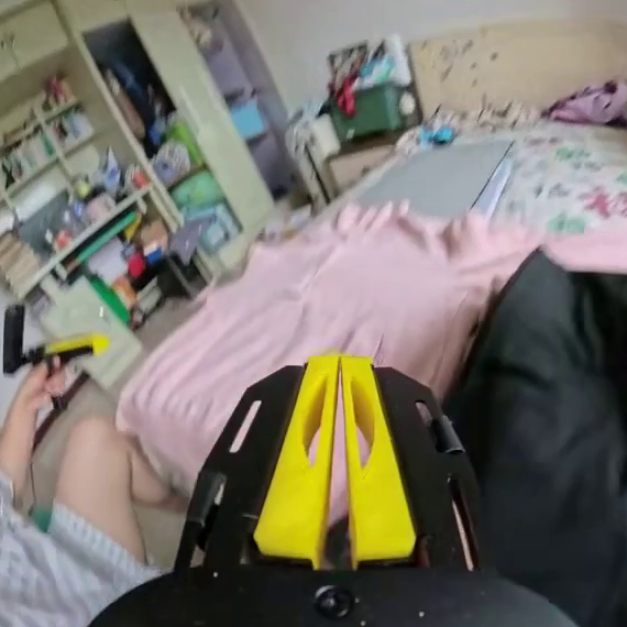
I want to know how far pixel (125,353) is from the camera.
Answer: 201 centimeters
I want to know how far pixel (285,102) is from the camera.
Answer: 226 centimeters
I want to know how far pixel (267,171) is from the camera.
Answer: 267 centimeters
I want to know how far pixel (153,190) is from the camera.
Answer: 202 centimeters
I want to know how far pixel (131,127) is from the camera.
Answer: 183 centimeters
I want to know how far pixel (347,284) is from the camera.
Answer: 62 centimeters
